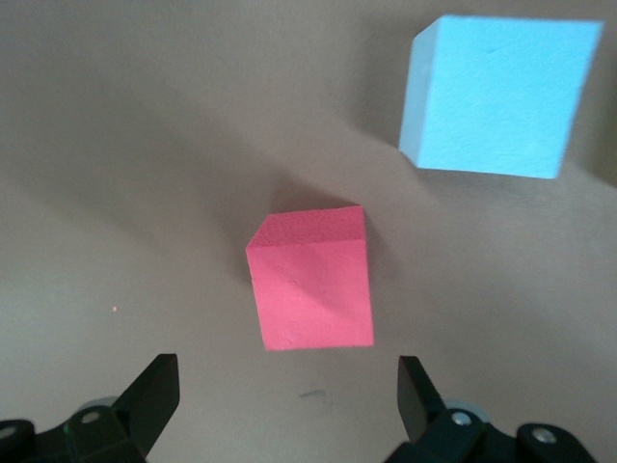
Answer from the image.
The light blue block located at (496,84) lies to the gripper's right.
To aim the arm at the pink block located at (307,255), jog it 0.8 centimeters to the right and 5.1 centimeters up.
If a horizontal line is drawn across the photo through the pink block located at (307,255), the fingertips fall below it.
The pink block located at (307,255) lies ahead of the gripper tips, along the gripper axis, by 2.4 centimeters.
